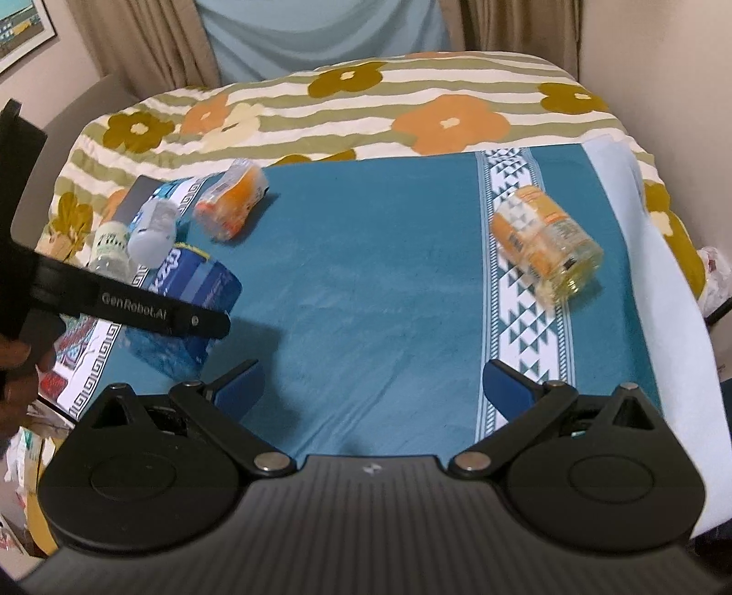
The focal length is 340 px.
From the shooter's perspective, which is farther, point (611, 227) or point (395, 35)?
point (395, 35)

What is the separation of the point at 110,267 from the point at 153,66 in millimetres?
1509

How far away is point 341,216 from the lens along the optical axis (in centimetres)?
35.2

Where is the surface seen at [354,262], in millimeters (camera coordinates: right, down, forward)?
(-14, -16, 312)

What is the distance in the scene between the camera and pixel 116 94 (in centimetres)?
119.4

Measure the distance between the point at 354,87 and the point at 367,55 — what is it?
596 millimetres

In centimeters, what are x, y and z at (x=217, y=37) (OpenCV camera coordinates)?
(-75.2, -119.9, 124.3)

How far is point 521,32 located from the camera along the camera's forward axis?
1019mm

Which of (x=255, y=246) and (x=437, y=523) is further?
(x=255, y=246)

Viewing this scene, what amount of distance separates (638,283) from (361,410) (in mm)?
230

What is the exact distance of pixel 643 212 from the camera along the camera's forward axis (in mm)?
207

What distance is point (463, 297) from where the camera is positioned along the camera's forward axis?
10.53 inches

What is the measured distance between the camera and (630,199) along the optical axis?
245 mm

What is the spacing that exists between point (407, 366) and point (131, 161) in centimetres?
126.9

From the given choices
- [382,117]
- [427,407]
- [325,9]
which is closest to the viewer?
[427,407]

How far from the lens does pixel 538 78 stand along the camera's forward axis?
844 millimetres

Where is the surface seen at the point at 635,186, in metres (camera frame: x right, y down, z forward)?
(0.244, -0.086, 0.234)

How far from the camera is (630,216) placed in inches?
9.36

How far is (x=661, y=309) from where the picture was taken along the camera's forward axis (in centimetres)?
16.8

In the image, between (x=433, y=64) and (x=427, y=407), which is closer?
(x=427, y=407)

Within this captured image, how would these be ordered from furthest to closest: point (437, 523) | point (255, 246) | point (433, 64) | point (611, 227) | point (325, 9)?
point (325, 9)
point (433, 64)
point (255, 246)
point (611, 227)
point (437, 523)

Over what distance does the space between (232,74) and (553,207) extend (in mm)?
1790

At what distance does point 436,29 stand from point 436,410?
1584mm
